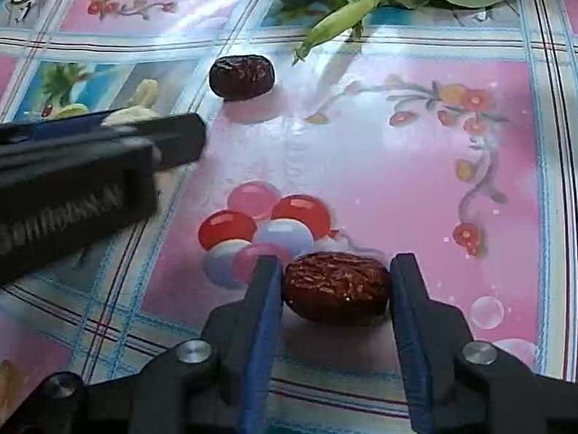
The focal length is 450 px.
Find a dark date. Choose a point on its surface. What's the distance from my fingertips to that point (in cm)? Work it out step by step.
Where the fingertips would meet: pixel (336, 280), depth ≈ 12.9 cm
Dark date: pixel (323, 287), depth ≈ 10.8 cm
Ahead = object depth - fingertip depth = 10.8 - 12.9 = -2.1 cm
Right of the fingertips ≈ -0.3 cm
Down from the fingertips ≈ -0.4 cm
Total distance = √(ahead² + right² + down²) = √((-2.1)² + (-0.3)² + (-0.4)²) = 2.2 cm
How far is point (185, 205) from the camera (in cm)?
15.1
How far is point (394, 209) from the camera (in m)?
0.136
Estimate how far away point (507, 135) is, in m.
0.144
